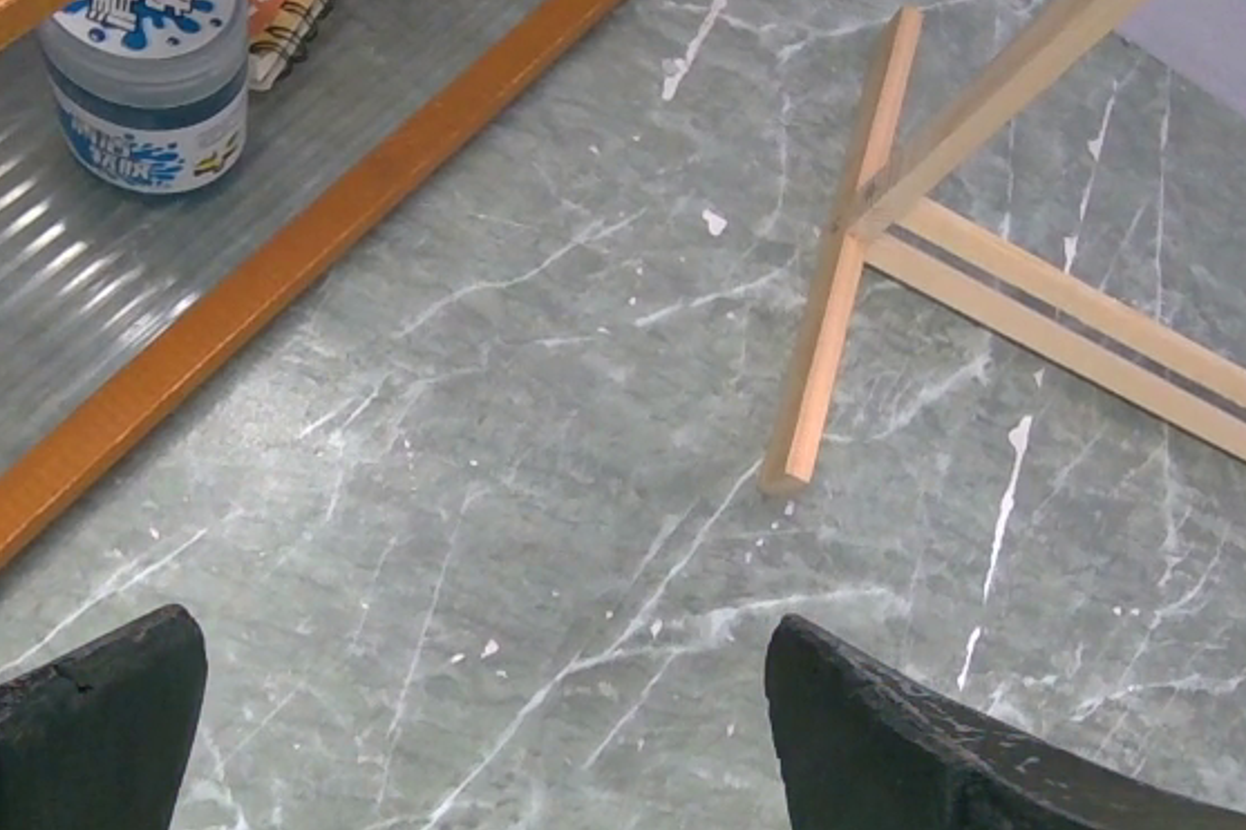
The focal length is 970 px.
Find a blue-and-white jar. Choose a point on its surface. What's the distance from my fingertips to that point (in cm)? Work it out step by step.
Where the fingertips would meet: at (481, 632), depth ≈ 14.9 cm
Blue-and-white jar: at (144, 43), depth ≈ 28.7 cm
Forward = object depth - fingertip depth = 28.7 - 14.9 = 13.8 cm
Right of the fingertips ≈ -10.7 cm
Down from the fingertips ≈ -16.0 cm
Total distance = √(forward² + right² + down²) = √(13.8² + (-10.7)² + (-16.0)²) = 23.7 cm
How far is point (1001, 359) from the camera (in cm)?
46.3
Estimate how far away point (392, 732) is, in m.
0.340
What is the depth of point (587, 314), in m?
0.406
